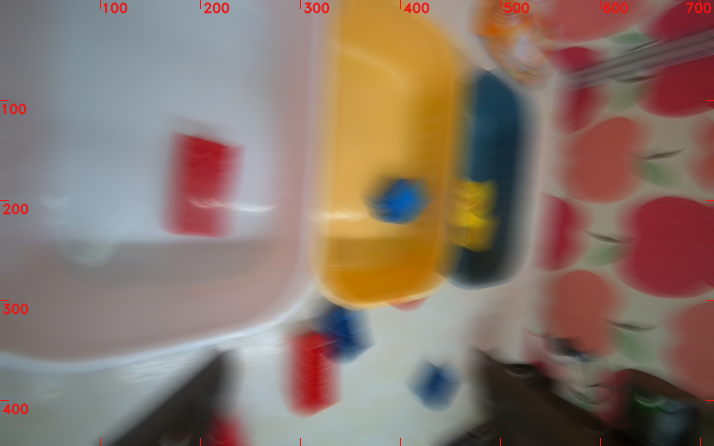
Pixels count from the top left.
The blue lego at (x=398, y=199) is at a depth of 26.7 centimeters.
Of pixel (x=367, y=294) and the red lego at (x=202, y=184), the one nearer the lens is the red lego at (x=202, y=184).
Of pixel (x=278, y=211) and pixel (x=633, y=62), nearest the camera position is pixel (x=278, y=211).
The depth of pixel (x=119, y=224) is 16.8 centimeters.
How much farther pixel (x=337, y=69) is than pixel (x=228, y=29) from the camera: 5.5 centimeters.
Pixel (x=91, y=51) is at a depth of 15.4 centimeters.
